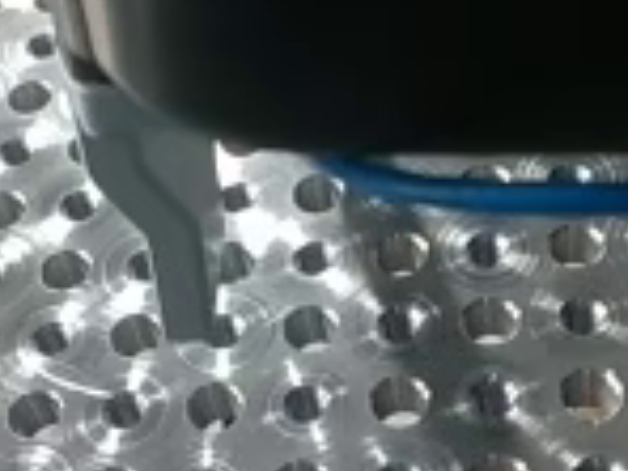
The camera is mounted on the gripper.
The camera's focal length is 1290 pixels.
- farthest of the spot at pixel (x=524, y=252) and the spot at pixel (x=27, y=103): The spot at pixel (x=27, y=103).
- less depth (the spot at pixel (x=557, y=422) vs the spot at pixel (x=290, y=201)): The spot at pixel (x=557, y=422).
- the spot at pixel (x=86, y=324) depth estimate: 21.2 centimetres.
- lens-to-spot at pixel (x=294, y=354) distance: 20.2 centimetres.
- the spot at pixel (x=324, y=188) camera distance: 22.2 centimetres.
